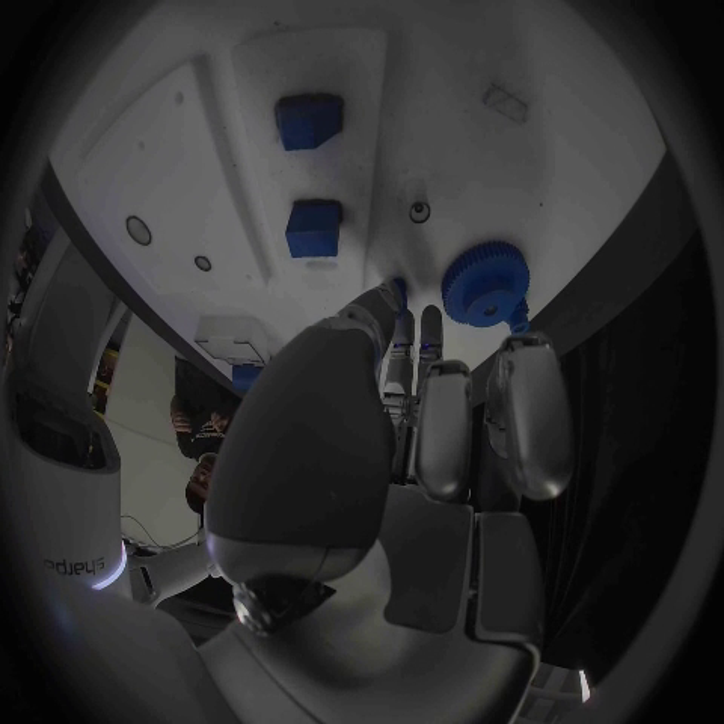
depth of the blue gear at (483,284)
In cm, please. Answer in JSON.
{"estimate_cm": 10.6}

For this image, determine the depth of the spot at pixel (293,276). In cm, please. Answer in JSON.
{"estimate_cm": 12.1}

The spot at pixel (252,300) vs the spot at pixel (361,210): is the first one farther from the camera? Answer in JSON.
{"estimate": true}

